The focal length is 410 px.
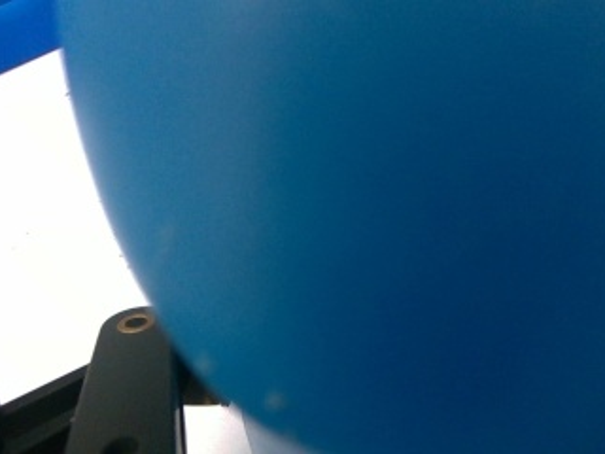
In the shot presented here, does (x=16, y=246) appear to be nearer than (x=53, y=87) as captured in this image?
Yes

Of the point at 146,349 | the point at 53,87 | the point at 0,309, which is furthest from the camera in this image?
the point at 53,87

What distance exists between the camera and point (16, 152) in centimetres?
26.8

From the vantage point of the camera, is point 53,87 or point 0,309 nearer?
point 0,309

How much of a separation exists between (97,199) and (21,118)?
12.0 centimetres

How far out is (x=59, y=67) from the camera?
0.345m

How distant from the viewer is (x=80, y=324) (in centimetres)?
18.4

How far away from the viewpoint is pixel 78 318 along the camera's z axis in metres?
0.186

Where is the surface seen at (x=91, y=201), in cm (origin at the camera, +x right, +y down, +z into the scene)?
(-12.1, -1.5, 23.6)

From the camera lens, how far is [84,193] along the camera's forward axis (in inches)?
9.45

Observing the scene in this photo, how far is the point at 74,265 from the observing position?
0.206 m

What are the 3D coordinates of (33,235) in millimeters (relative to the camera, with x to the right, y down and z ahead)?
(-144, 5, 220)

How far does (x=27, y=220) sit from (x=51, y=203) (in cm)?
1.5

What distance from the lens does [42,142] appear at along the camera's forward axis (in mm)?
275

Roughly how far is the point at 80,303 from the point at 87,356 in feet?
0.094

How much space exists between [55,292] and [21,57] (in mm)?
257

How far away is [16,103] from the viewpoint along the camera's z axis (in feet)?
1.015
